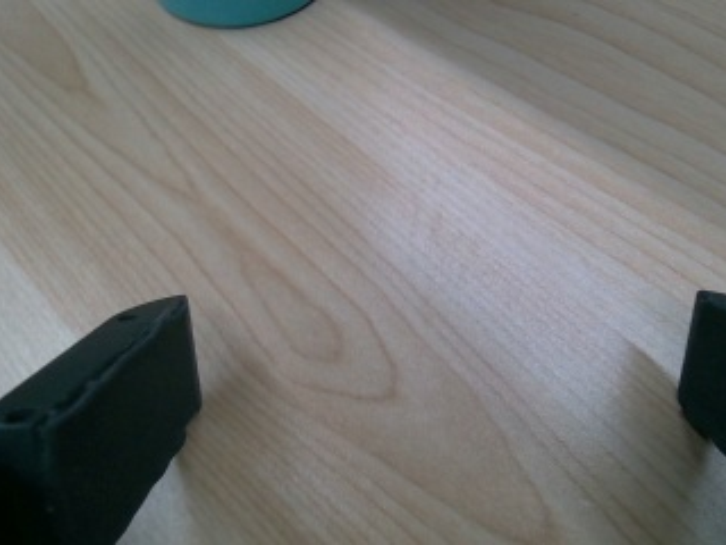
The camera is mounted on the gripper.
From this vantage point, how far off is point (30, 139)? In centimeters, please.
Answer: Roughly 14cm
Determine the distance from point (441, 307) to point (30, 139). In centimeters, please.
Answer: Roughly 12cm
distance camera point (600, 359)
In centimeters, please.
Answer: Roughly 10cm
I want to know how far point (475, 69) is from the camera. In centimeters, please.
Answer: Roughly 14cm
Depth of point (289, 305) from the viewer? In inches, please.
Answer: Roughly 5in
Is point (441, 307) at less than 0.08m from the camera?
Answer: Nope
